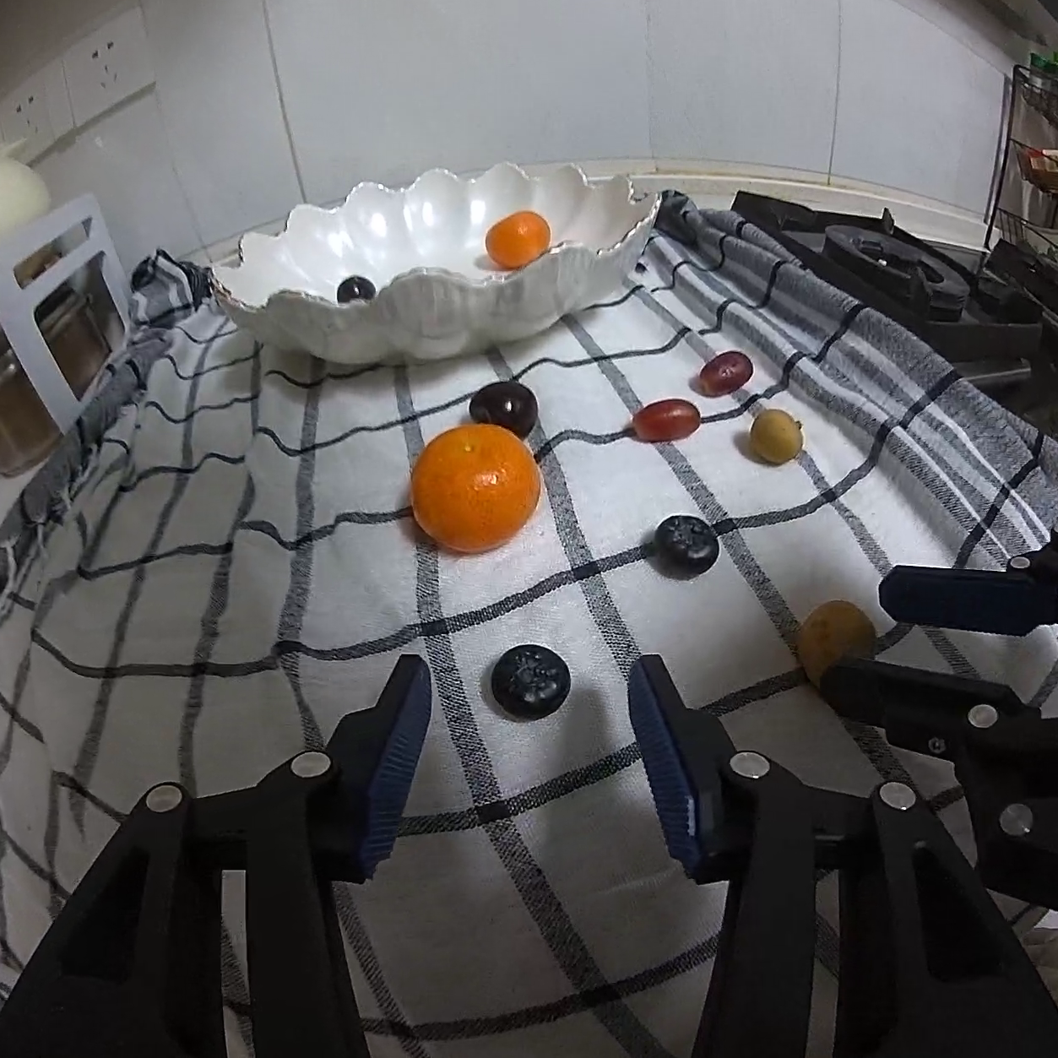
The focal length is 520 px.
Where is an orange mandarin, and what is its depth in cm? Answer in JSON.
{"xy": [476, 489], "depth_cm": 16.5}
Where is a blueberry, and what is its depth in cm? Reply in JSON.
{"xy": [531, 679], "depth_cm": 14.2}
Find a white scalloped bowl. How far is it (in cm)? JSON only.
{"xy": [442, 316], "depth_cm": 21.1}
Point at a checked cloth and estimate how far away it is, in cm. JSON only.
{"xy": [198, 603], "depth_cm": 17.7}
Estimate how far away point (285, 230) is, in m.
0.32
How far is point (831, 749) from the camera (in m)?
0.13
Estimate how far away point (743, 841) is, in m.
0.06
